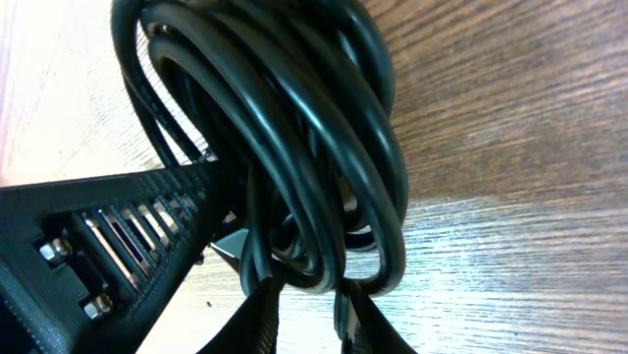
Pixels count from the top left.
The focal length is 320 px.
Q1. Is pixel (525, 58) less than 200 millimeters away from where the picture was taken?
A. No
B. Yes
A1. B

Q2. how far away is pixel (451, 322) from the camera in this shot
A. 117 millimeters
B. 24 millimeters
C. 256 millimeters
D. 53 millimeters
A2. A

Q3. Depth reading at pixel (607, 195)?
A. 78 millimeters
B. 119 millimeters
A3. A

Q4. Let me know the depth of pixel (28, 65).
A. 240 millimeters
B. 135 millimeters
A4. A

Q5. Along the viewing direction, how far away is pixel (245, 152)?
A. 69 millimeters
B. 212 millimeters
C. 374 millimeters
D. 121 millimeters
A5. D

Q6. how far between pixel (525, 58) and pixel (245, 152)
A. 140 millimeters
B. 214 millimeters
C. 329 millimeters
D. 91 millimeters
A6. D

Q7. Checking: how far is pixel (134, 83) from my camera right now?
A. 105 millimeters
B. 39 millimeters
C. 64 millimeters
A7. A

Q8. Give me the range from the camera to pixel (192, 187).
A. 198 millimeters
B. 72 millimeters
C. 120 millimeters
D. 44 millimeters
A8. C

